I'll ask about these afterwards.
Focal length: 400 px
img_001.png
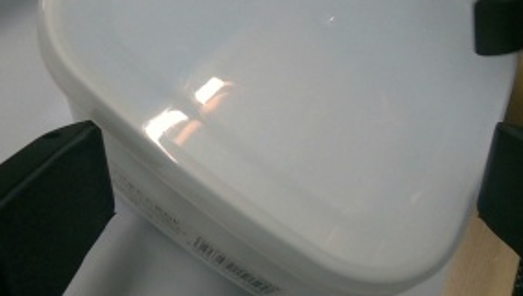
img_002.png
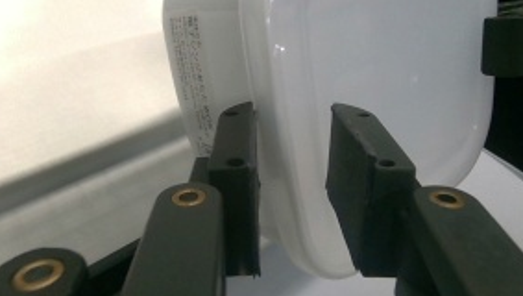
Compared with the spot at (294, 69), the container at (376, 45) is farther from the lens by 3.1 cm.
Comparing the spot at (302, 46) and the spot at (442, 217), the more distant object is the spot at (302, 46).
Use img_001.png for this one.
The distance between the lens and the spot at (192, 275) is 13.5 cm.
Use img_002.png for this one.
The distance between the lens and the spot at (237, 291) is 32.6 cm.
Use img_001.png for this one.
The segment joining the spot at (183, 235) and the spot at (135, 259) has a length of 3.1 cm.
